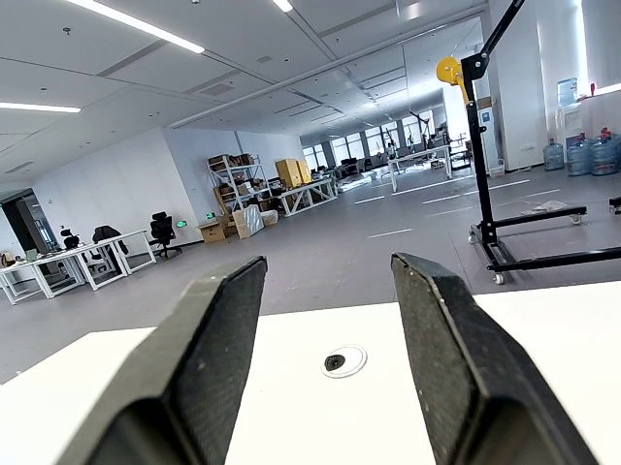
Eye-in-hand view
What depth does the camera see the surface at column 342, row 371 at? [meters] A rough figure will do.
about 0.34 m
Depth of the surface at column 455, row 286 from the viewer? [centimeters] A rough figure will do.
about 7 cm
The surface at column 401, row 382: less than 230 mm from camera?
nope
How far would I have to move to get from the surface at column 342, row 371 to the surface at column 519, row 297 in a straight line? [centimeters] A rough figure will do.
about 25 cm
